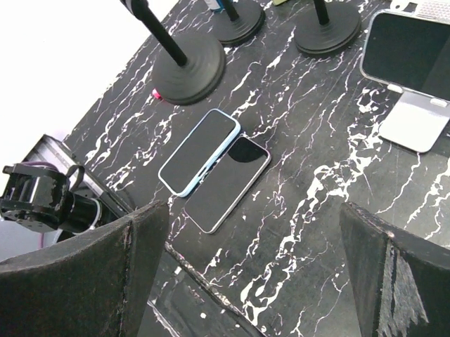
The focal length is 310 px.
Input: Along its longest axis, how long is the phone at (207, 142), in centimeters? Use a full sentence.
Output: The longest measurement of the phone at (207, 142) is around 15.4 centimeters.
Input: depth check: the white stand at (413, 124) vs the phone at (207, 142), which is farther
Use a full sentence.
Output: Checking the white stand at (413, 124) against the phone at (207, 142), the farther from the camera turns out to be the phone.
